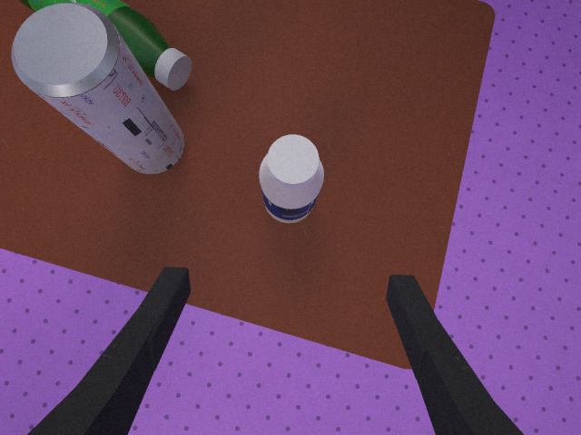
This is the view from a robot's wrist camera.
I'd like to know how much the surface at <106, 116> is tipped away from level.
90 degrees
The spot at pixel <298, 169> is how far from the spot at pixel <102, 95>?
10.9 centimetres
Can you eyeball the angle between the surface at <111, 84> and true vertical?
0 degrees
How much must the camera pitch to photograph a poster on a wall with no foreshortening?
79 degrees
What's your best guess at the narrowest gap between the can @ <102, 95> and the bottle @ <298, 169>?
7.6 centimetres
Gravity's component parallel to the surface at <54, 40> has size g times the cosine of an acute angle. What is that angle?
90 degrees
